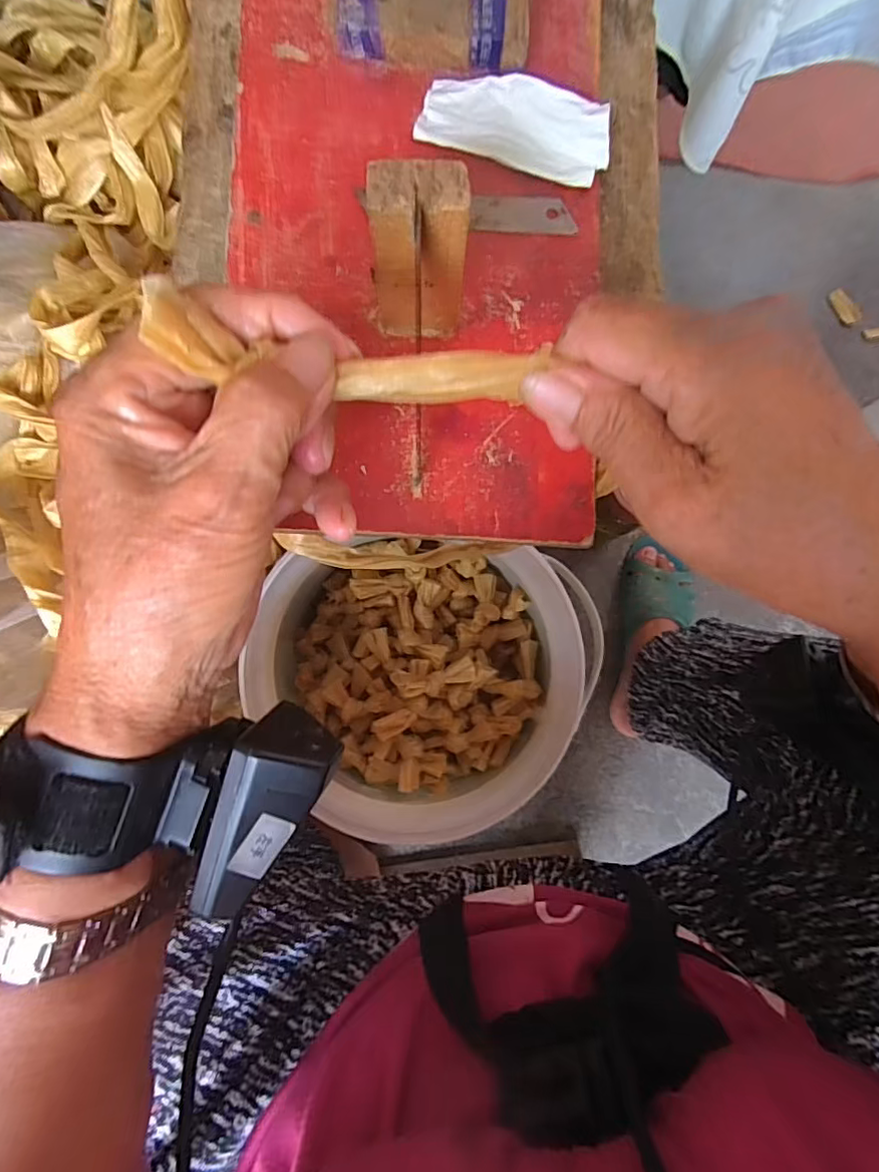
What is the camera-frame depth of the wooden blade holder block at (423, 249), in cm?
21.7
